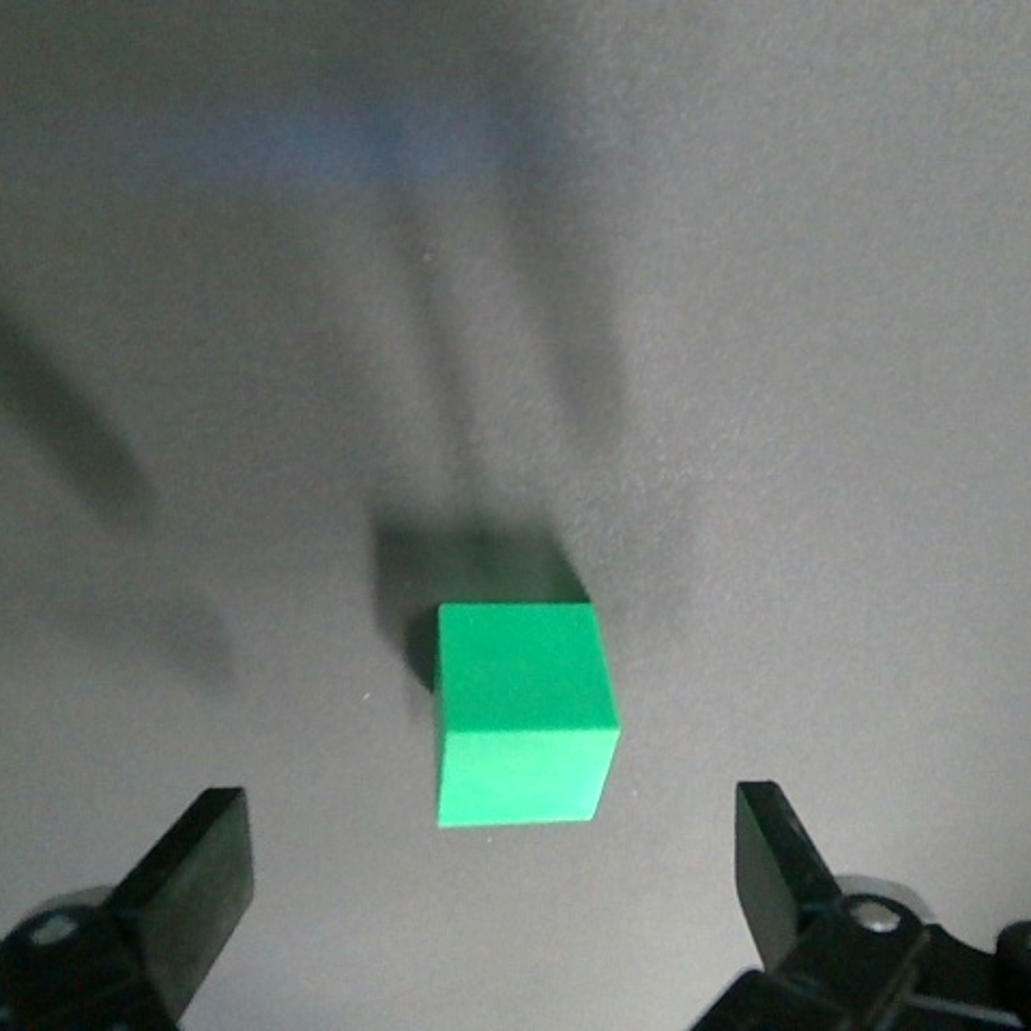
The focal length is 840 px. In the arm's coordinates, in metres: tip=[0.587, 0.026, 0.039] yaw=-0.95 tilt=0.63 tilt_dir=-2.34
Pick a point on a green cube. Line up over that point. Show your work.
Green cube: pixel (529, 714)
Going straight down, the gripper lands at: (490, 789)
Offset right in the picture ≈ 0.009 m
Offset up in the picture ≈ 0.019 m
Picture right, in the arm's axes = (cos(yaw), sin(yaw)) = (cos(-0.95), sin(-0.95)) = (0.582, -0.813)
Picture up, in the arm's axes = (-sin(yaw), cos(yaw)) = (0.813, 0.582)
Move = offset right * picture right + offset up * picture up = 0.009 * (0.582, -0.813) + 0.019 * (0.813, 0.582) = (0.021, 0.004) m
New position = tip + move = (0.587, 0.026) + (0.021, 0.004) = (0.608, 0.030) m
Distance to move = sqrt(0.021^2 + 0.004^2) = 0.021 m
Lined up to begin with (within 0.02 m)? 0.021 >= 0.02, so no
